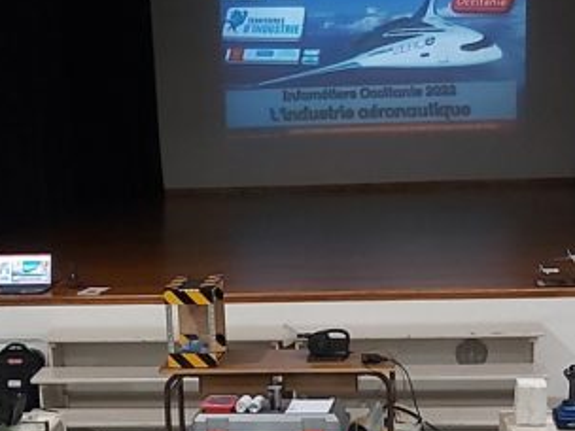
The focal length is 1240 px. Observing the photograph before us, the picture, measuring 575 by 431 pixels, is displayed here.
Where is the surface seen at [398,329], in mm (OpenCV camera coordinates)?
(522, 544, 5916)

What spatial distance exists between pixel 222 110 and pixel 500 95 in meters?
2.50

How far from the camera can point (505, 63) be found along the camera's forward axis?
34.8 feet

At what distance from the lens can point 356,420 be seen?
17.5 ft

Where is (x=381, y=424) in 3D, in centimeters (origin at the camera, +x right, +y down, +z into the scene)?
(41, 92, 546)

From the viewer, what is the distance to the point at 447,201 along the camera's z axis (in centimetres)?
1013

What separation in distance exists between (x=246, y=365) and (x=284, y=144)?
6.32 metres

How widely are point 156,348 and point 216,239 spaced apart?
254 cm

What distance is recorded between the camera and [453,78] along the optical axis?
10645 millimetres

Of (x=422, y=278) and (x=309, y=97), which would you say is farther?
(x=309, y=97)

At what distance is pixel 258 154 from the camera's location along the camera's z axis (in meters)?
11.4

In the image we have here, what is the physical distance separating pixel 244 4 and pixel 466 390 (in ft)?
19.2

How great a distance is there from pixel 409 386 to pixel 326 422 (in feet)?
3.37

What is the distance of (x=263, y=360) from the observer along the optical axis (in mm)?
5255

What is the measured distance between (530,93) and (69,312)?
624 centimetres

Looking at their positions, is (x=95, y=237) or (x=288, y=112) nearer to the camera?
(x=95, y=237)

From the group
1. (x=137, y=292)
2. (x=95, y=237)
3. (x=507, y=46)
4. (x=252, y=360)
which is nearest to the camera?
(x=252, y=360)

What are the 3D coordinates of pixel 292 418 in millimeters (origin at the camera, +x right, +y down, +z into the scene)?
(16, 781, 4756)

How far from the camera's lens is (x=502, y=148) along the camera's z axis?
441 inches

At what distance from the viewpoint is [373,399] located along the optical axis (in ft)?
18.9

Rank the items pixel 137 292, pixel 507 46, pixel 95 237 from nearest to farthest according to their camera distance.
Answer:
1. pixel 137 292
2. pixel 95 237
3. pixel 507 46

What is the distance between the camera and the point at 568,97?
11298 millimetres

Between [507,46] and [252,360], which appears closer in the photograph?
[252,360]
